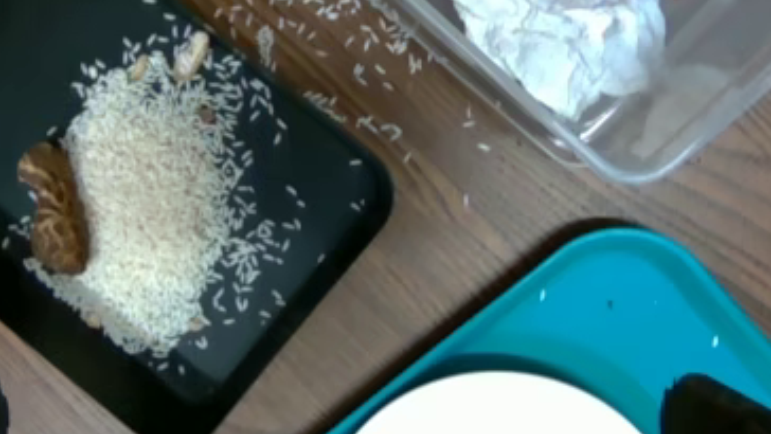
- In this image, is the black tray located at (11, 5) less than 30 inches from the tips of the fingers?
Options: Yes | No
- Yes
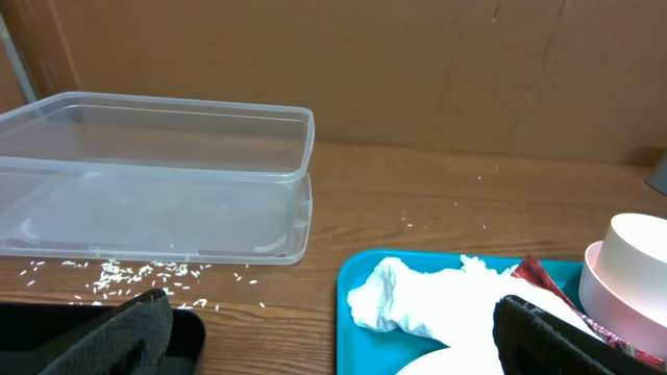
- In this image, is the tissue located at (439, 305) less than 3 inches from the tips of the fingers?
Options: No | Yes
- No
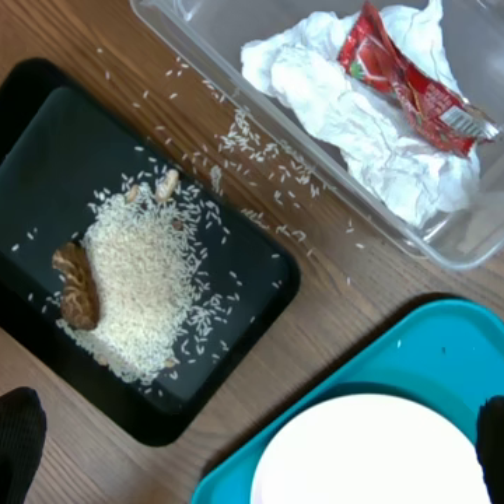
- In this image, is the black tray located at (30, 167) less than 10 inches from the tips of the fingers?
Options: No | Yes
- No
